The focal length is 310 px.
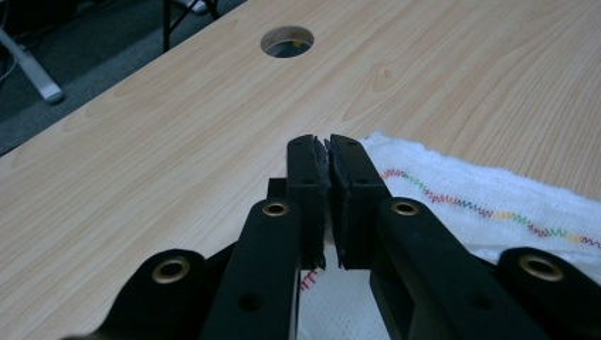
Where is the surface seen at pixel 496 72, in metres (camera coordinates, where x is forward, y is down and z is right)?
(0.243, -0.077, 0.156)

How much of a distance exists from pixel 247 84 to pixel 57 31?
1908 mm

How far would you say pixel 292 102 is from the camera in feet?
0.792

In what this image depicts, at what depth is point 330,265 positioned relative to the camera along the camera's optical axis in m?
0.169

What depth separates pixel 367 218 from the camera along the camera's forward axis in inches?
3.23

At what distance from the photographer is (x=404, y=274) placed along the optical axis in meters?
0.062

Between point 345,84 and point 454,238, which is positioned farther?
point 345,84

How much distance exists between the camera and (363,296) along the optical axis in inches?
6.28

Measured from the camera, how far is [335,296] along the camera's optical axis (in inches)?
6.33

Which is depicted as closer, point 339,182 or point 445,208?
point 339,182

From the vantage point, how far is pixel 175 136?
0.760 feet

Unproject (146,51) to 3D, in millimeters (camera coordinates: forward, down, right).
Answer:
(1420, -552, -715)

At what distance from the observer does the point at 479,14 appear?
0.286 metres

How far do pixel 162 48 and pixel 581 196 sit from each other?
1.594 meters

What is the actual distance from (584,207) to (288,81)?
21.2 cm

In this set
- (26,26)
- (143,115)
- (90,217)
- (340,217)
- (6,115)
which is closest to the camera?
(340,217)

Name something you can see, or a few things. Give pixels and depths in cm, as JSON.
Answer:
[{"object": "towel", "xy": [498, 206], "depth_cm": 18.0}]

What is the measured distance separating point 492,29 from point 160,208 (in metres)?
0.312
